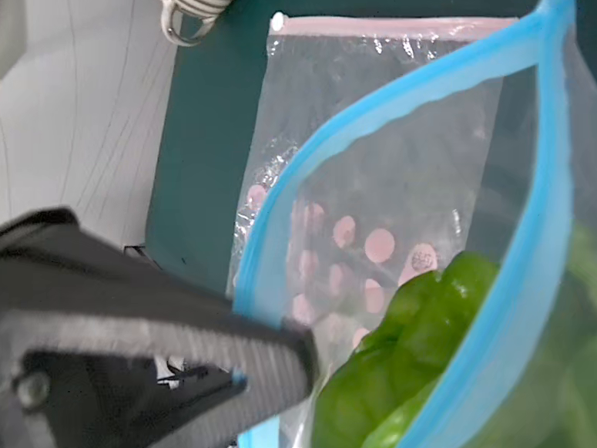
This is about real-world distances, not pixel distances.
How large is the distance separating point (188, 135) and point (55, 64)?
0.16 m

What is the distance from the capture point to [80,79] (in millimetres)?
646

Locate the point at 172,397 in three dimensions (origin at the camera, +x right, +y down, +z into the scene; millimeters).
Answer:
(-30, 39, 123)

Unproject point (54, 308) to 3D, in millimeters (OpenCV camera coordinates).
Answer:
(-50, 17, 109)

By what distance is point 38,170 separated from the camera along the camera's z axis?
65.3 centimetres

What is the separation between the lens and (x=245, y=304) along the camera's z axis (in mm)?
121

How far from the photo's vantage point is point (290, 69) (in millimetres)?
507

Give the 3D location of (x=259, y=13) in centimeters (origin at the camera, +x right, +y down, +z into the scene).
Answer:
(-3.7, -19.7, 54.7)

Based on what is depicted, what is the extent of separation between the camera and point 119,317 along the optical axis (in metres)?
0.11

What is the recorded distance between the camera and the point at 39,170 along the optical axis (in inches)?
25.77

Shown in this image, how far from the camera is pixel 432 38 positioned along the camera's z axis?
0.39 metres

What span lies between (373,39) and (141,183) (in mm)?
424

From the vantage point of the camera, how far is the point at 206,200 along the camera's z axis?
2.002 ft

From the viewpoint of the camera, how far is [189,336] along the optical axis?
4.45 inches
